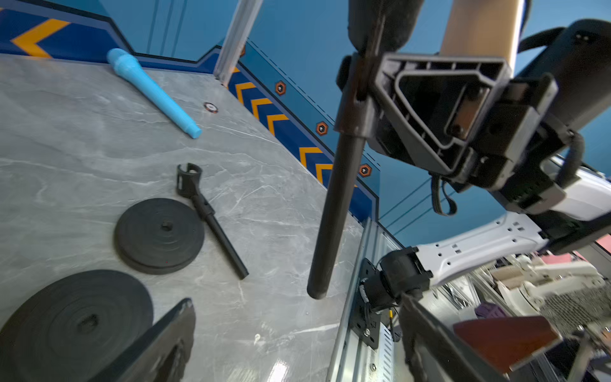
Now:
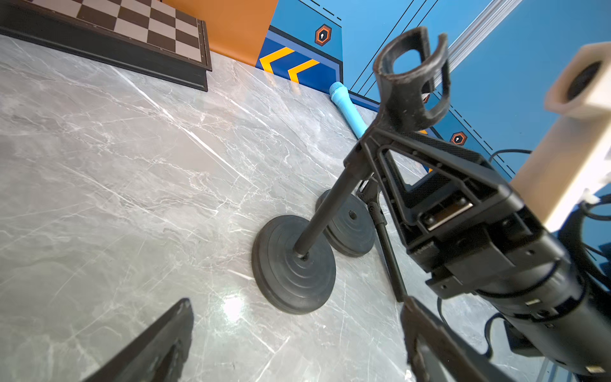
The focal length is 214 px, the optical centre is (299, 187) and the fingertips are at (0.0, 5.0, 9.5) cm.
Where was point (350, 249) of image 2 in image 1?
[170, 266]
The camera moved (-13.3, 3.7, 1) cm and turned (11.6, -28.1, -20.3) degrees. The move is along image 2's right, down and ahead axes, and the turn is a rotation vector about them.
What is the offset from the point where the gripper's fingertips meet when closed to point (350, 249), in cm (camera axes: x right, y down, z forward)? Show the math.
Same point in image 1: (170, 266)
Lens distortion: small
Without the rotation = (170, 266) rotated by (-11.6, 28.1, 20.3) degrees = (258, 271)
Parallax in x = 258 - 350 = -92 px
Pixels from centre = 258 - 299 = -41 px
Depth = (focal length × move right - pixels from centre × move ahead) / parallax = (214 × (-13.3) - (-41) × 1) / (-92) = (-2846.2 - (-41)) / (-92) = -2805.2 / (-92) = 30.5 cm
Right of the camera ≈ 7.3 cm
Down from the camera ≈ 8.3 cm
From the fingertips = (right, down, depth) - fingertips = (7.3, 8.3, 30.5) - (0.0, 5.0, 9.5) = (7.3, 3.3, 21.0) cm
Would the fingertips close on that exact spot? no
